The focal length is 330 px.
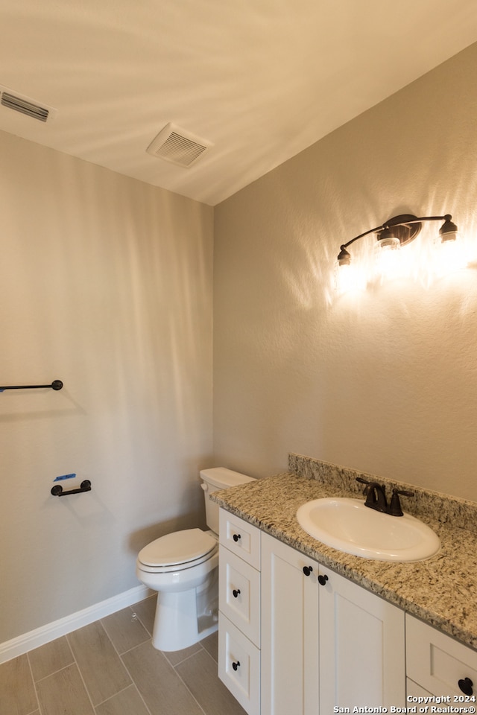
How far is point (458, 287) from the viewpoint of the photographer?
122 centimetres

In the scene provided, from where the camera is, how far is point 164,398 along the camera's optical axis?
2219 millimetres

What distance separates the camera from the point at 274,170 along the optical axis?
1.96 m

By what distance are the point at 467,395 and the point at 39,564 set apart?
2164 mm

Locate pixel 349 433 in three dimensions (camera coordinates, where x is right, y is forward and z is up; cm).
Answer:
(52, 156, -36)

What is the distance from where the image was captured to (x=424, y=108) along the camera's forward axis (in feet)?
4.33

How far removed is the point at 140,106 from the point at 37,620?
2.59 metres

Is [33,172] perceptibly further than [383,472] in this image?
Yes

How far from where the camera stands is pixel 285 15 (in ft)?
3.68

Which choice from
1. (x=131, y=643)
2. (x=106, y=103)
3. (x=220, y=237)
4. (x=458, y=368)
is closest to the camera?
(x=458, y=368)

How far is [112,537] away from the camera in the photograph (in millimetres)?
1994

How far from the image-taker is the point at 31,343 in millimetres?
1741

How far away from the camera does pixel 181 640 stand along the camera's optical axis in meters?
1.73

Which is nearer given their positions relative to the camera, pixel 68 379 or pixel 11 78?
pixel 11 78

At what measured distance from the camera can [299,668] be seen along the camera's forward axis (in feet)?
3.57

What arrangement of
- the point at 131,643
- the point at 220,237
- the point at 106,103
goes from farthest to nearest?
1. the point at 220,237
2. the point at 131,643
3. the point at 106,103

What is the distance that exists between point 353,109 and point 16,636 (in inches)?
119

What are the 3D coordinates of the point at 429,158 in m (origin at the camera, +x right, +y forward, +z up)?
(0.74, 1.30, 0.77)

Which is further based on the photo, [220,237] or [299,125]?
[220,237]

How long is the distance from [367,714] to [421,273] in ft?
4.61

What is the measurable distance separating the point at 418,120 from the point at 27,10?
1445 mm

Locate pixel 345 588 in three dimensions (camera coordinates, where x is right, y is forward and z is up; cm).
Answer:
(31, 96, -66)

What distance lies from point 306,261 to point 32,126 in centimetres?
151
